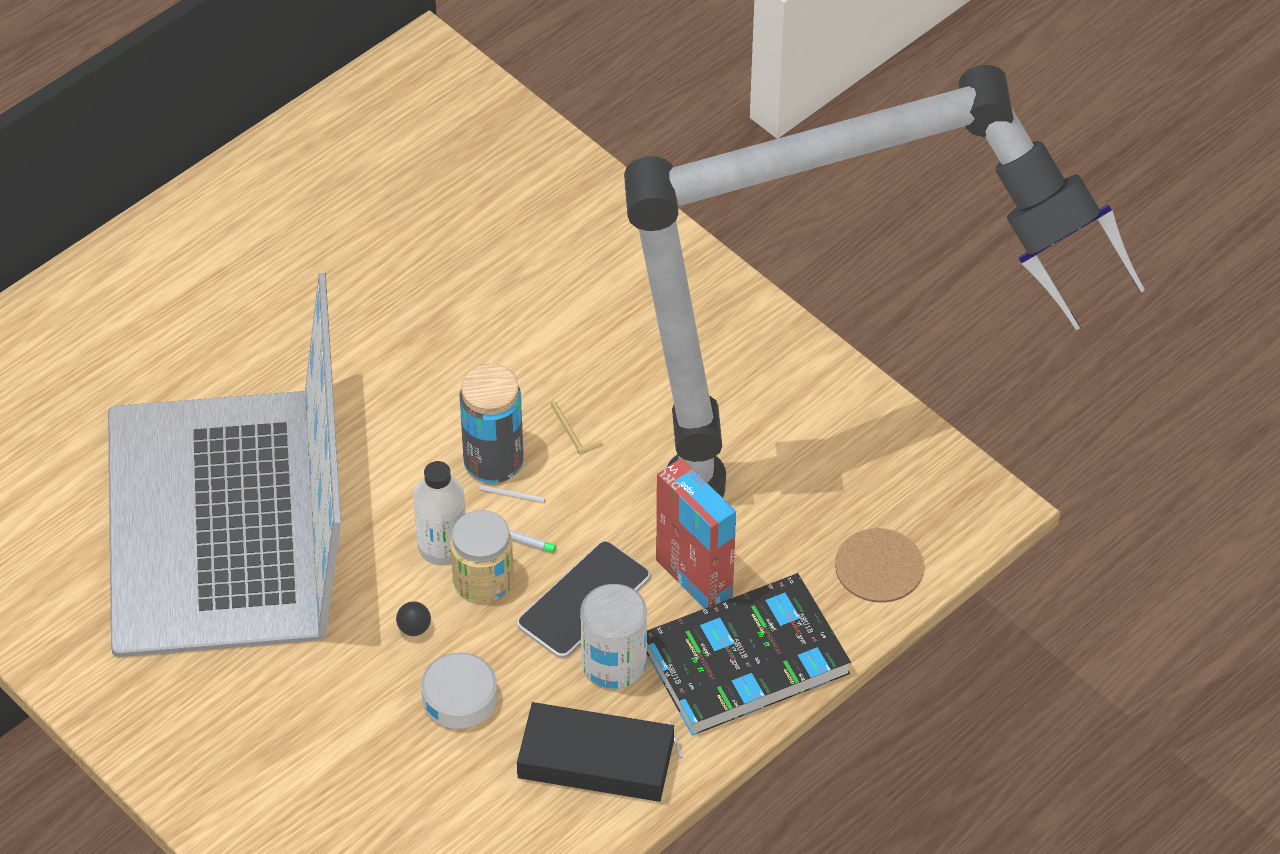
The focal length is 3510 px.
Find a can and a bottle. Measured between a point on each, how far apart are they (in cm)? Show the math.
Can: pixel (614, 636), depth ≈ 389.4 cm
Bottle: pixel (437, 512), depth ≈ 400.2 cm
Offset across the image ≈ 24.3 cm
Depth offset = 400.2 - 389.4 = 10.8 cm
Distance = √(offset across the image² + depth offset²) = √(24.3² + 10.8²) = 26.6 cm
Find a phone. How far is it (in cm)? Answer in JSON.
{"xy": [569, 594], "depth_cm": 404.8}
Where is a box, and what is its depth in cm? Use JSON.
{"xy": [695, 534], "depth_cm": 395.5}
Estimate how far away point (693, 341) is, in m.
3.91
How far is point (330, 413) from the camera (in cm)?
393.1
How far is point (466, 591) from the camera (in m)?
4.04
